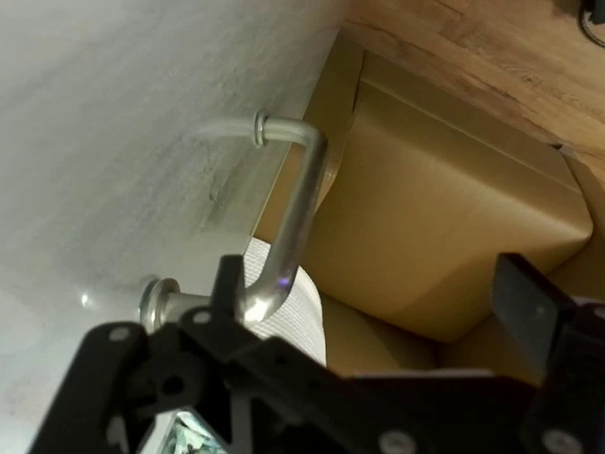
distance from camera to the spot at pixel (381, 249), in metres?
approx. 1.056 metres
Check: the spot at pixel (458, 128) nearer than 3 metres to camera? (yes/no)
yes
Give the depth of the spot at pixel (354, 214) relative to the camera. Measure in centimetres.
approx. 101.9 centimetres
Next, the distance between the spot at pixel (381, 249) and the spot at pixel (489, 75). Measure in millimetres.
approx. 638 millimetres
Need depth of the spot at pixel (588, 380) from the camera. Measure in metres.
approx. 0.089 metres
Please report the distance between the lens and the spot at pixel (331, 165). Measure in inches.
approx. 28.2 inches
